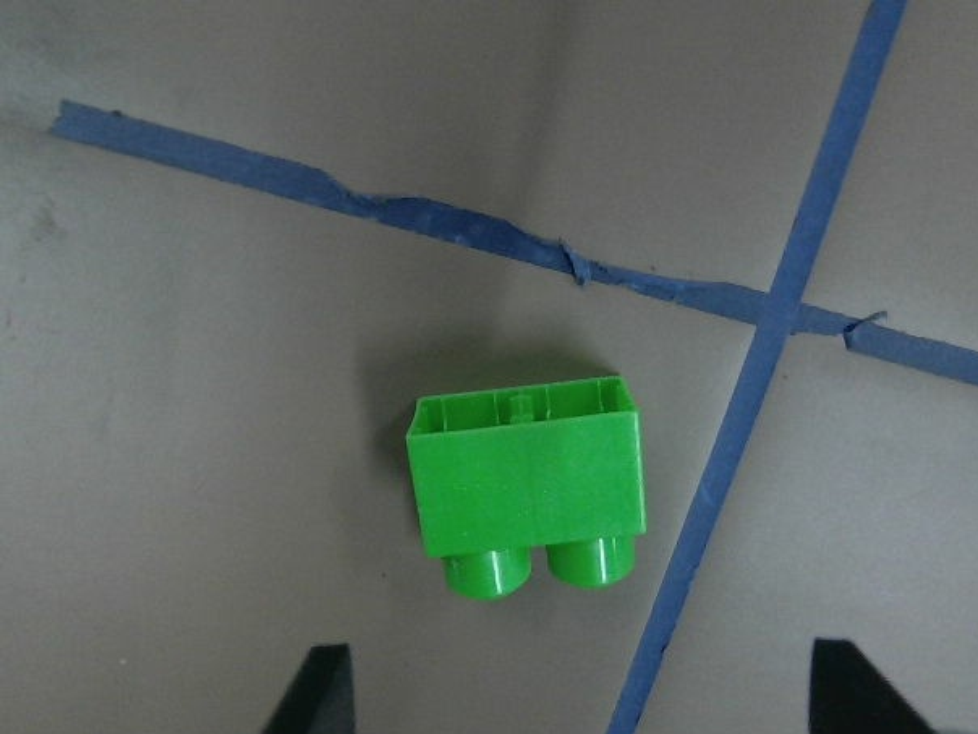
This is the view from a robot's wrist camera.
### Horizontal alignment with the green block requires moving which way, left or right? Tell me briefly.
It's left for the green block.

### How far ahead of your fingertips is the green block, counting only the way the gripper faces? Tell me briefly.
Still 4.4 centimetres.

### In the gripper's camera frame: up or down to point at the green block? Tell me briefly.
I'd say up.

